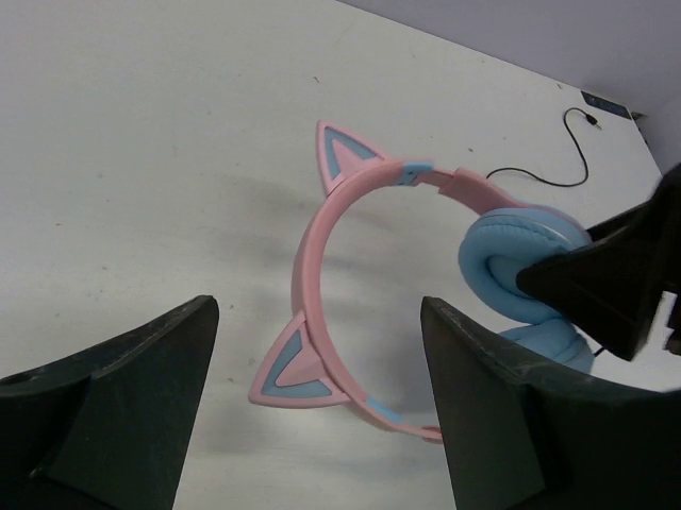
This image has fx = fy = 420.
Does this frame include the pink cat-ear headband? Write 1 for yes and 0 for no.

1

